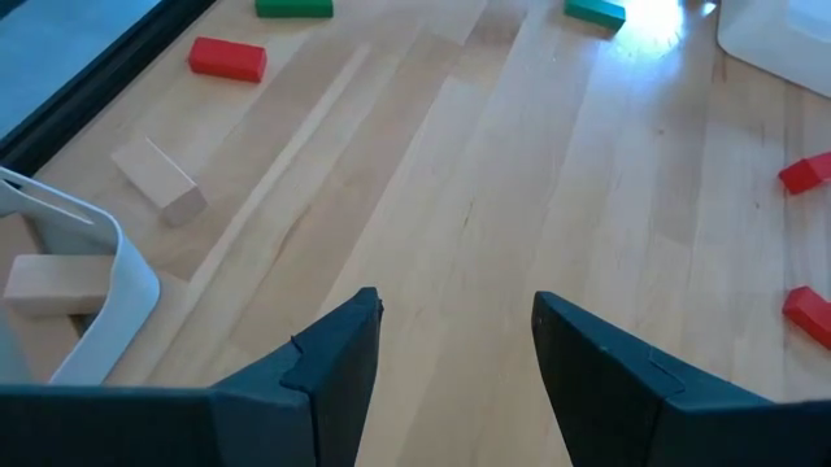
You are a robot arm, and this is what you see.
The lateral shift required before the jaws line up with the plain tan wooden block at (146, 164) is 0.211 m to the left.
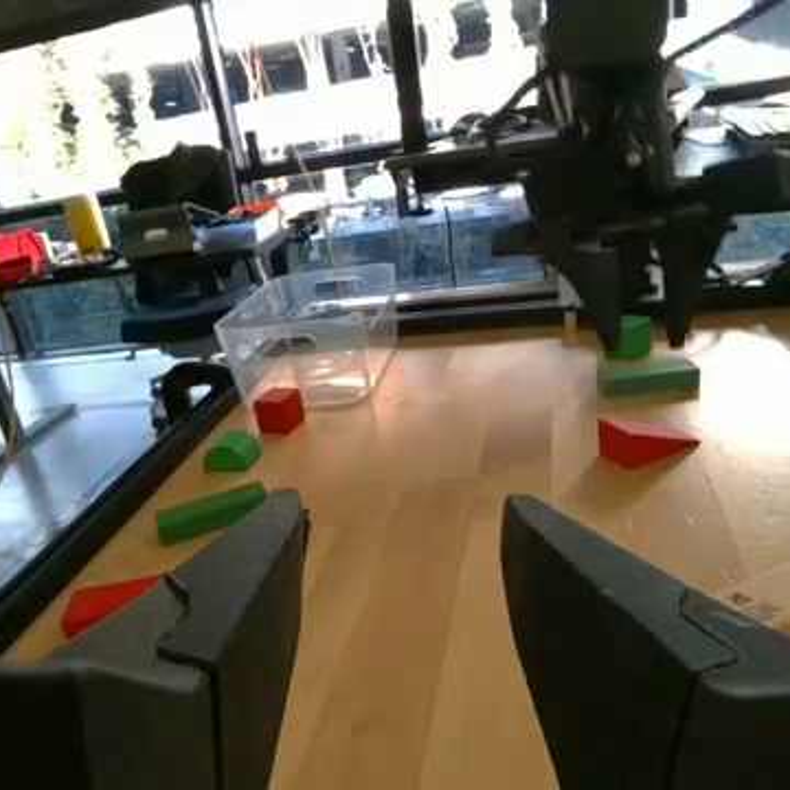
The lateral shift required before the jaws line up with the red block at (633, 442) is 0.179 m to the right.
